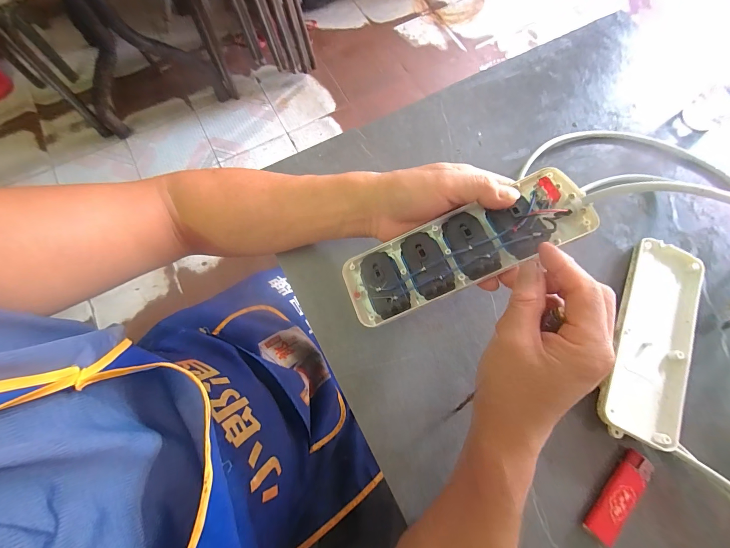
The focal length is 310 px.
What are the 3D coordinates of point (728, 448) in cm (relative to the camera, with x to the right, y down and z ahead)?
(34.4, 16.5, 29.2)

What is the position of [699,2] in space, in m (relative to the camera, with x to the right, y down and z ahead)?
(1.537, -1.248, 1.422)

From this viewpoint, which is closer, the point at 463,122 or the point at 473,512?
the point at 473,512

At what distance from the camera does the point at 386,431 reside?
29.5 cm

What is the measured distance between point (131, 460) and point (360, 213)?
0.851 feet

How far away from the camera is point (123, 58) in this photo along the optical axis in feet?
4.17

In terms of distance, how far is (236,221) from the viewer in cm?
29.9

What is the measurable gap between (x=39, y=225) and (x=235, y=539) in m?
0.26

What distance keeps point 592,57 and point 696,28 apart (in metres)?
1.80

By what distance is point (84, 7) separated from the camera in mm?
886

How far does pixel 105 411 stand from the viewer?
0.755ft

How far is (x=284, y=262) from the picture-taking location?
33.7 centimetres

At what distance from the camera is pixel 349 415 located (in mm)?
519

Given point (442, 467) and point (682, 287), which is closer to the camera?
point (442, 467)

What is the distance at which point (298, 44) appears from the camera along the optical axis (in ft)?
3.79

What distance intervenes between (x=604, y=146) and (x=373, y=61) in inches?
52.52

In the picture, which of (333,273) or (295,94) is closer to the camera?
(333,273)

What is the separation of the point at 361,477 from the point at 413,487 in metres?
0.22

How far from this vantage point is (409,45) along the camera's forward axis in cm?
137.9

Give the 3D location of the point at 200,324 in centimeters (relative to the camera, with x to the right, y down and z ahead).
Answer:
(-25.0, 7.7, 46.8)

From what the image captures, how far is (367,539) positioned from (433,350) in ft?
1.03

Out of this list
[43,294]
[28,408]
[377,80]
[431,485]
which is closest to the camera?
[28,408]

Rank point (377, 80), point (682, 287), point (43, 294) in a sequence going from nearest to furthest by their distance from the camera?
point (43, 294) < point (682, 287) < point (377, 80)
